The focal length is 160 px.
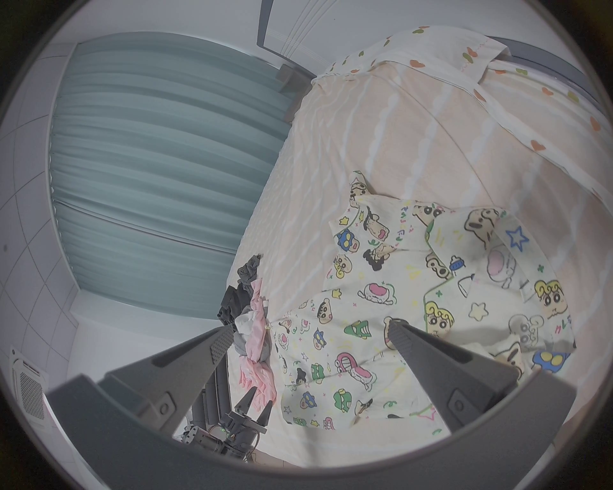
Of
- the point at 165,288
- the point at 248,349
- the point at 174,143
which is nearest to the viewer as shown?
the point at 248,349

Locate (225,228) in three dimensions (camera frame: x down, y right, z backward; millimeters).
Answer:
(-163, -810, -1557)

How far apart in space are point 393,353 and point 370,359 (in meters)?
0.05

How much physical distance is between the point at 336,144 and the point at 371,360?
0.40 metres

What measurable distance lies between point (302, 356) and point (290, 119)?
4.629ft

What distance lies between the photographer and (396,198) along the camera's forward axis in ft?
0.76

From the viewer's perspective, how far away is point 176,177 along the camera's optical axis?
111.7cm

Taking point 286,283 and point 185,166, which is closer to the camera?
point 286,283

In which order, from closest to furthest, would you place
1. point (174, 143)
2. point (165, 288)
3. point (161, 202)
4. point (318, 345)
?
point (318, 345) → point (174, 143) → point (161, 202) → point (165, 288)

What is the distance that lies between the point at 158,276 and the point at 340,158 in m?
2.34

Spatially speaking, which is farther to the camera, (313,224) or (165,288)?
(165,288)

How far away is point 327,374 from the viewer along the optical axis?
28.1 cm

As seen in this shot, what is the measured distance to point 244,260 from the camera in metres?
1.12

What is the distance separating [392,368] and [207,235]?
5.862 ft

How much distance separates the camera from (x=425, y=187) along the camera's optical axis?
0.19 metres

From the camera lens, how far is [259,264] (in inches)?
31.72

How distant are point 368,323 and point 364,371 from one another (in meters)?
0.08

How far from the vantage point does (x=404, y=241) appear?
202 millimetres

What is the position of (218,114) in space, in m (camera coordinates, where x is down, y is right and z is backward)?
(-0.987, -0.658, -0.948)

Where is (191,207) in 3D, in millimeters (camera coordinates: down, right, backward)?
(-349, -1060, -1313)

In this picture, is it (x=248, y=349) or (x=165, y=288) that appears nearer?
(x=248, y=349)

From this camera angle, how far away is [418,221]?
18.6 centimetres

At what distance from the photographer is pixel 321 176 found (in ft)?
1.45
